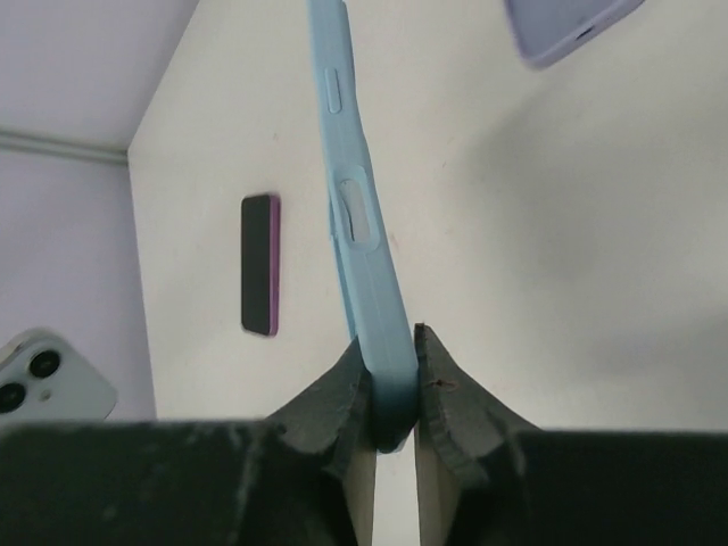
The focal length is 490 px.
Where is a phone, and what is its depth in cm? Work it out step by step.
Pixel: (258, 205)
Endpoints: (261, 195), (261, 333)
Size in pixels = 333 − 195 = 138 px
Actual size ≈ 14.4 cm
Depth = focal length × actual size / size in pixels = 490 × 14.4 / 138 = 51.1 cm
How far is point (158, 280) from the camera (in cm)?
78.2
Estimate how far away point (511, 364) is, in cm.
29.4
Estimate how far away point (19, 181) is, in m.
0.813
